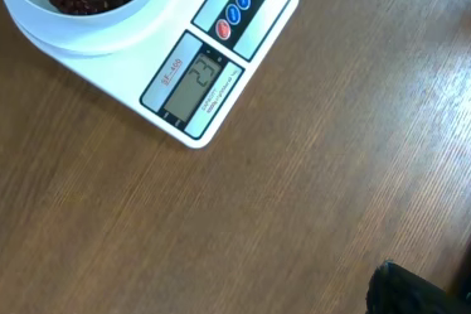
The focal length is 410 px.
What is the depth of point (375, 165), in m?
0.324
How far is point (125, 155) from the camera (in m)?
0.328
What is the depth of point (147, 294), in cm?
31.6
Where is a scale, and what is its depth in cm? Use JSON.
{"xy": [174, 59], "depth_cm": 31.4}
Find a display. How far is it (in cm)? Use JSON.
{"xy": [202, 73], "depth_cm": 31.6}
